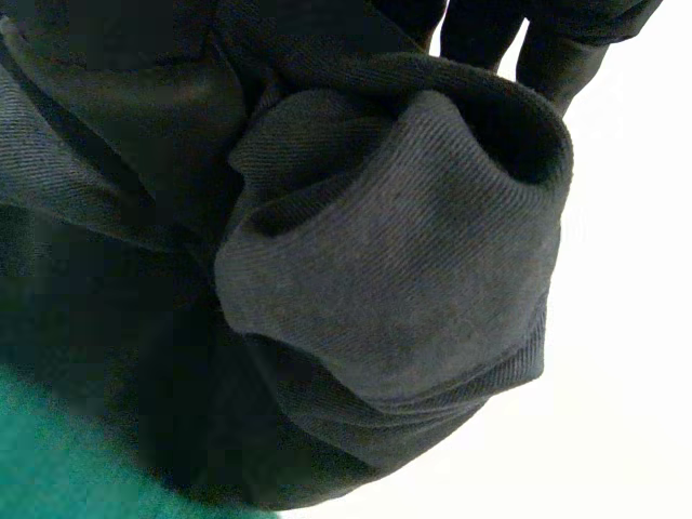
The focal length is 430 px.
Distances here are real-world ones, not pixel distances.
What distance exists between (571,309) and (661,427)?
150mm

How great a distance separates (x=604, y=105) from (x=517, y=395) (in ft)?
1.170

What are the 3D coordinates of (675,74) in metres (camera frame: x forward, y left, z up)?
(0.502, -0.395, 0.216)

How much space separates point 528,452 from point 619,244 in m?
0.253

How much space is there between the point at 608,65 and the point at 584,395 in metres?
0.390

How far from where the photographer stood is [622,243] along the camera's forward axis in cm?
48.0

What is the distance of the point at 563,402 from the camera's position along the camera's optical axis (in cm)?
46.2

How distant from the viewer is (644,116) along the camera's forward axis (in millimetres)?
498

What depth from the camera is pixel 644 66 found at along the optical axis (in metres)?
0.506

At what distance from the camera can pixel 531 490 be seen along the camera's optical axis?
1.486ft

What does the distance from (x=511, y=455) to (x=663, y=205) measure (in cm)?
33.0

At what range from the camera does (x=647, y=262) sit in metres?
0.475

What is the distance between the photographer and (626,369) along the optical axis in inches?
18.15

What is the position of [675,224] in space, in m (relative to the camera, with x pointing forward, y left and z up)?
(0.478, -0.377, 0.036)

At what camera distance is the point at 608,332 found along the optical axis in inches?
18.42

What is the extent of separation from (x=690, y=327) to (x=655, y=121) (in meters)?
0.239

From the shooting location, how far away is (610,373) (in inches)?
18.18

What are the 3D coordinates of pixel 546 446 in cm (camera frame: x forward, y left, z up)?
(45.7, -22.1, -20.6)
